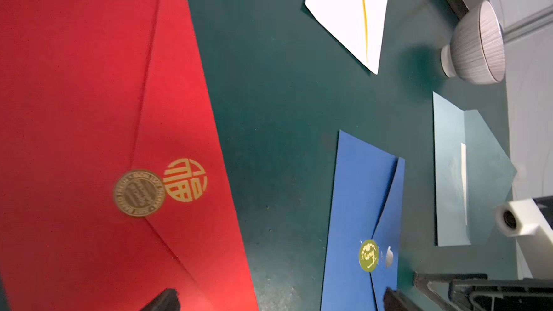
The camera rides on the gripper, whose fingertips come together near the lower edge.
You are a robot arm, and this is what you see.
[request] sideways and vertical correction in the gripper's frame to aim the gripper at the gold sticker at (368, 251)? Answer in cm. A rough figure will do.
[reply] Right 9 cm and down 7 cm.
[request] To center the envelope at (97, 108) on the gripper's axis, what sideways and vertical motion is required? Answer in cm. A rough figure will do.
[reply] Left 10 cm and up 7 cm.
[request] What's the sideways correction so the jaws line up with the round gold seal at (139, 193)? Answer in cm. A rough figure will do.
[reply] Left 8 cm.
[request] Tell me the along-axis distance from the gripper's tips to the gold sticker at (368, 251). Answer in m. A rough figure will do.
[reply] About 0.11 m.
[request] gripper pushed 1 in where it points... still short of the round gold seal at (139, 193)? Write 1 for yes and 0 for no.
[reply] 1
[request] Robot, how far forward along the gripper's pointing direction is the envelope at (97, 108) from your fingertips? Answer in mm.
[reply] About 56 mm.
